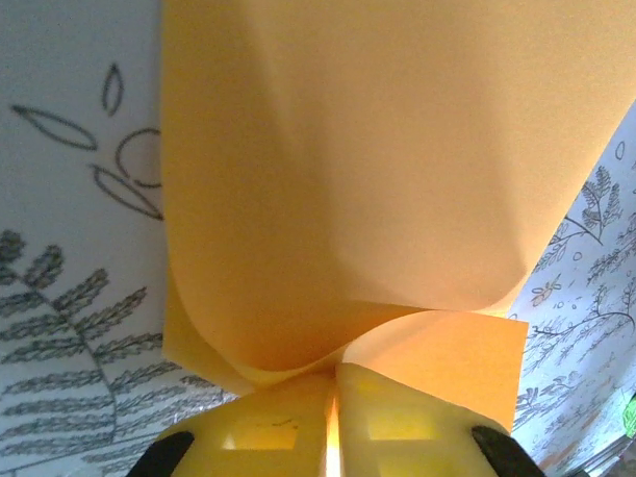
Q: Does the spot at pixel (x=279, y=281) sit beyond the 90 millimeters mark from the camera? Return a boolean.
A: false
Q: Tell me the distance between the camera and the spot at pixel (x=324, y=206).
A: about 66 millimeters
Q: Judging from the image, how far is the spot at pixel (x=279, y=281) from the spot at pixel (x=324, y=206)?
A: about 15 millimeters
